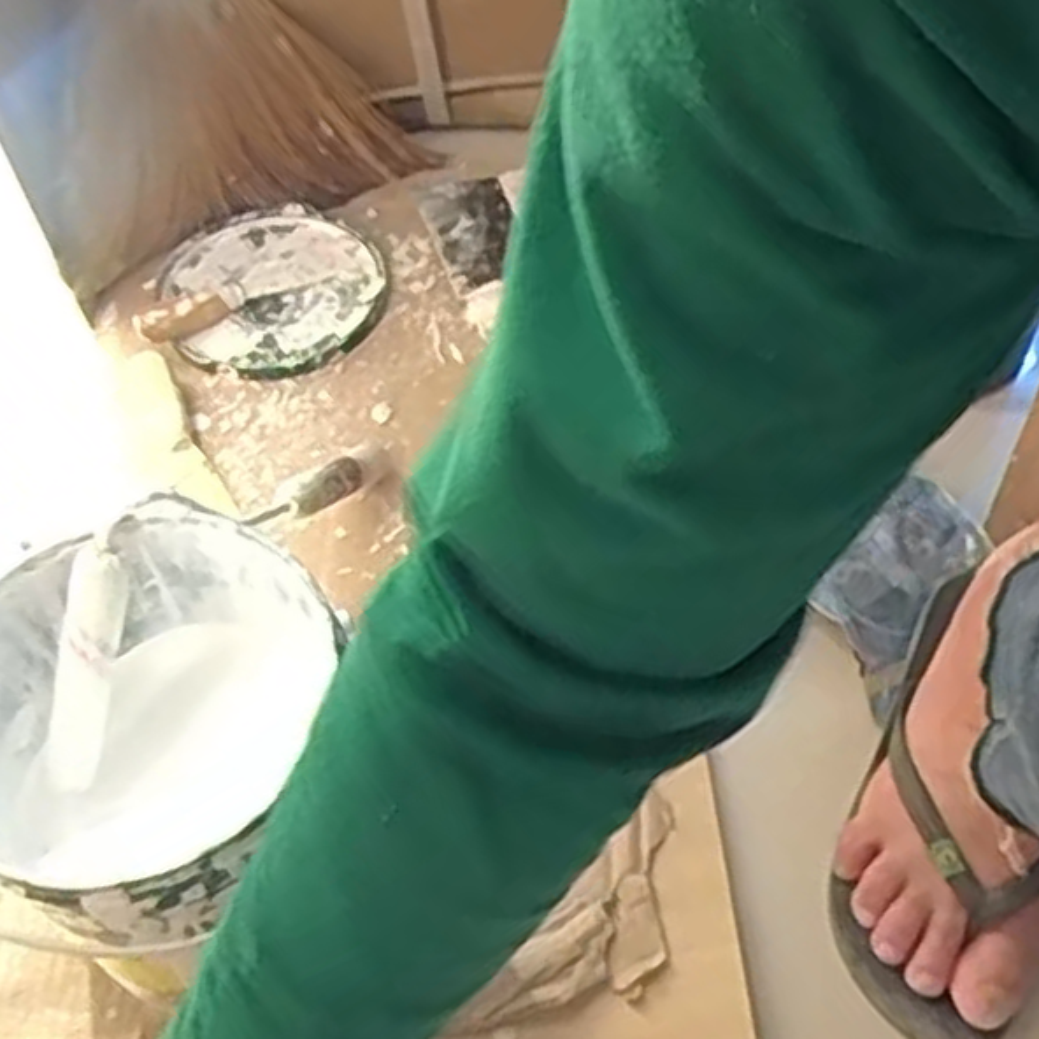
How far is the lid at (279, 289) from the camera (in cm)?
90.1
